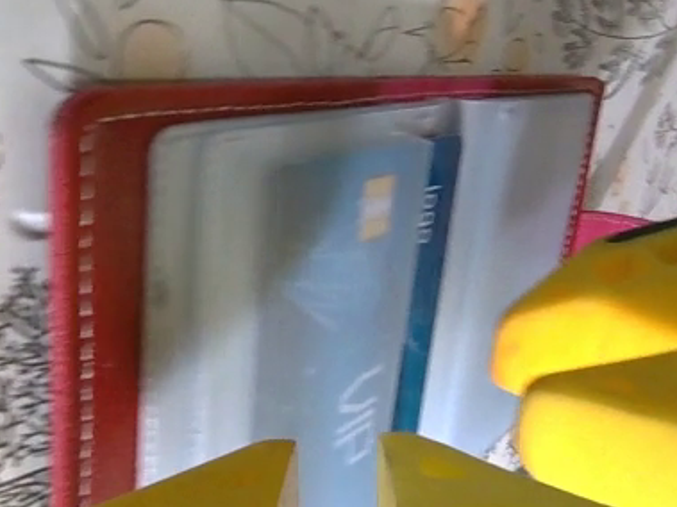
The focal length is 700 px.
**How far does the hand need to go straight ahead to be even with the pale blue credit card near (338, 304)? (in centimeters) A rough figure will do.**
3

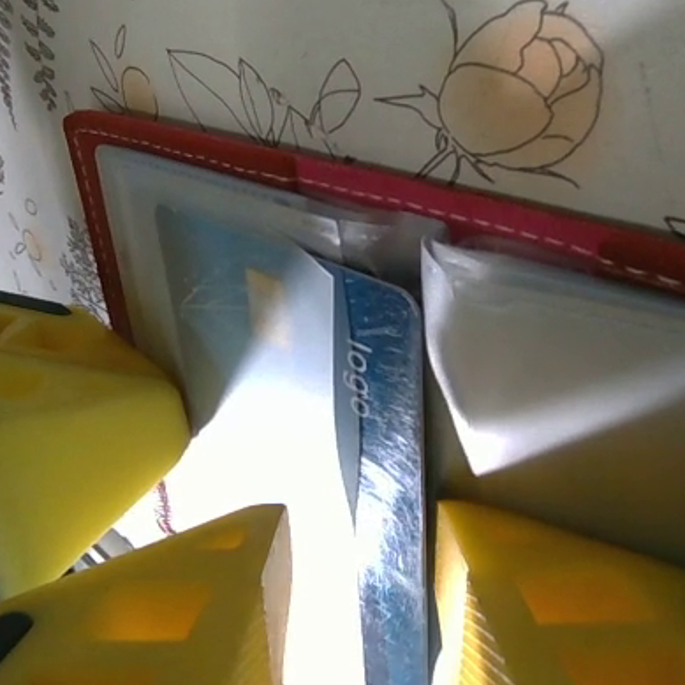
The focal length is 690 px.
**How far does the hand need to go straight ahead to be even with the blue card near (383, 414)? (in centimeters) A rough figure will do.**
1

